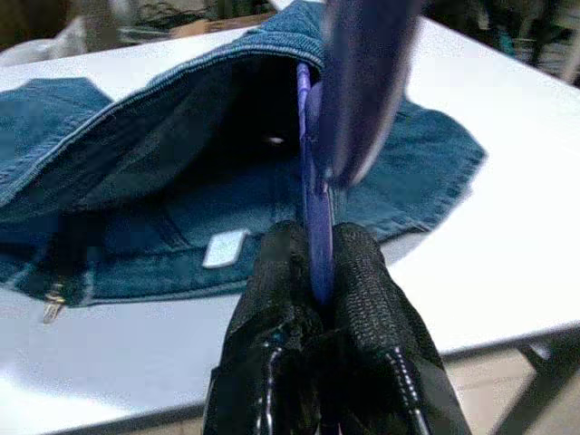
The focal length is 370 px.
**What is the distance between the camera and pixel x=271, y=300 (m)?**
0.062 meters from the camera.

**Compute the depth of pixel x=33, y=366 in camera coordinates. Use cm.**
Roughly 18.4 centimeters from the viewpoint.

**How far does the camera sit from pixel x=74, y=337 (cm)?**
Around 19.6 centimeters.

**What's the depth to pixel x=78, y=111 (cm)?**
Depth: 33.2 centimeters.

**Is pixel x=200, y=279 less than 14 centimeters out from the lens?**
no

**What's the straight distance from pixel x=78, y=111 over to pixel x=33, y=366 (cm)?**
Straight line: 23.5 centimeters.

